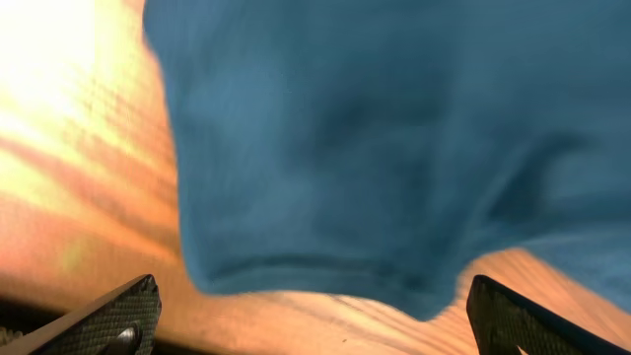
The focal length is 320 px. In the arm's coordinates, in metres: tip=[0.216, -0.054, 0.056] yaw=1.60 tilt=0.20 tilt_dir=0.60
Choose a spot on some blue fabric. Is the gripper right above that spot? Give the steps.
Blue fabric: at (401, 128)
Spot straight below the gripper: (298, 165)
Offset right in the image ≈ 0.047 m
Offset up in the image ≈ 0.017 m
Image right, in the arm's axes = (cos(yaw), sin(yaw)) = (cos(1.60), sin(1.60)) = (-0.029, 1.000)
Image up, in the arm's axes = (-sin(yaw), cos(yaw)) = (-1.000, -0.029)
Move = offset right × image right + offset up × image up = 0.047 × (-0.029, 1.000) + 0.017 × (-1.000, -0.029) = (-0.018, 0.047) m
Goal = tip + move = (0.216, -0.054) + (-0.018, 0.047) = (0.198, -0.007) m
Length of the move = √((-0.018)² + 0.047²) = 0.050 m
Lined up (within 0.02 m)? 0.050 ≥ 0.02, so no
